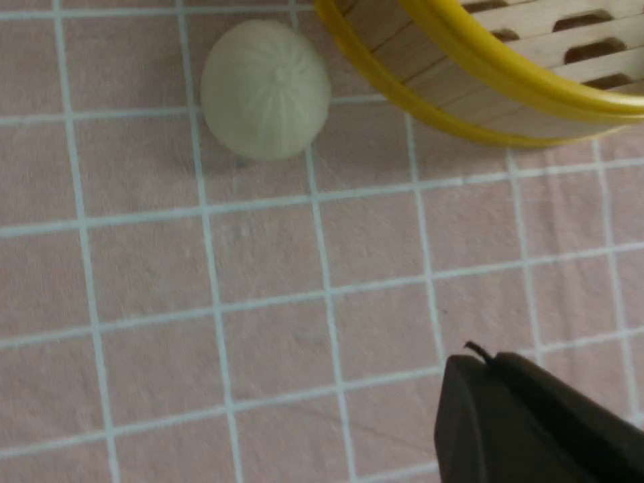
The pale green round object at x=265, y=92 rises 3.1 centimeters from the tabletop.
